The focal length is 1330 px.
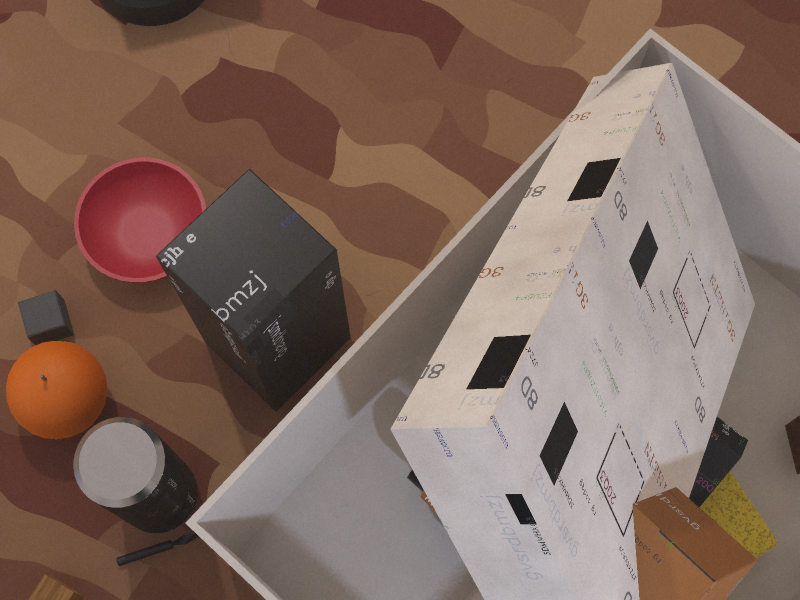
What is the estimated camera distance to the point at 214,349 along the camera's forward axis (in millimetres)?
905

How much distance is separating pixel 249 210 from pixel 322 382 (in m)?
0.105

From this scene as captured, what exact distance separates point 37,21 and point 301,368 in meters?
0.349

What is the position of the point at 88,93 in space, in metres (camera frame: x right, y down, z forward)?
(-0.230, -0.152, 0.978)

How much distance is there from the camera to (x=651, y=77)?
30.76 inches

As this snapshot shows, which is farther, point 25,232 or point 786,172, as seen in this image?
point 25,232

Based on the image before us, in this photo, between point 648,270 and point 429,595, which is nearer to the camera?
point 648,270

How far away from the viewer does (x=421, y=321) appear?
0.840 meters

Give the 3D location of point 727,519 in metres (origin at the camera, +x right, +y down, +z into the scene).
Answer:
(0.209, 0.140, 0.846)

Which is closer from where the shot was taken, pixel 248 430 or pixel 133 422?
pixel 133 422

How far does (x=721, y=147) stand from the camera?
0.843m

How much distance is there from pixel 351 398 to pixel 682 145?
0.835 feet

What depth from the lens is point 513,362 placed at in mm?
607

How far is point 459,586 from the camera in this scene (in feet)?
2.861

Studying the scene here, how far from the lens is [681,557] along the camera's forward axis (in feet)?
2.232

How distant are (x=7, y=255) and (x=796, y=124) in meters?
0.577

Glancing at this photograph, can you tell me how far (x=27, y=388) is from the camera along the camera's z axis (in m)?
0.855
